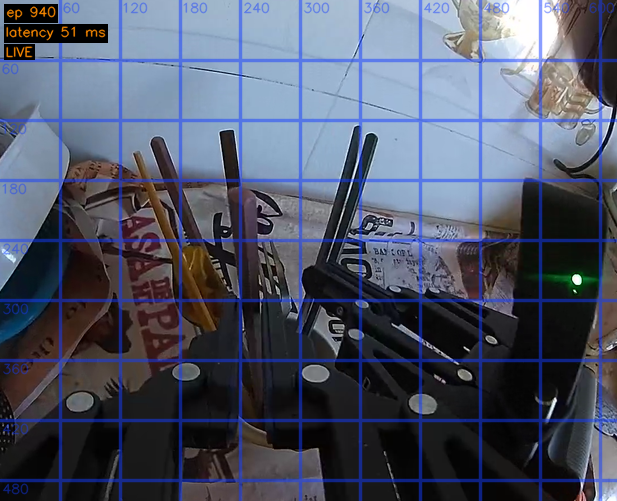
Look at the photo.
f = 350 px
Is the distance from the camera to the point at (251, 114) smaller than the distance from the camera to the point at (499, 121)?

yes

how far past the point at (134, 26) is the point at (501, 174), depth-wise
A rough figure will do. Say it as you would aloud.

two hundred eleven millimetres

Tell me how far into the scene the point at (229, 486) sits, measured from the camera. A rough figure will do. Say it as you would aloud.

two hundred twenty-four millimetres

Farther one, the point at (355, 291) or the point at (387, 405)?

the point at (355, 291)

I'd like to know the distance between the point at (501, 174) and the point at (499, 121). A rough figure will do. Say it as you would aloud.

ninety-four millimetres

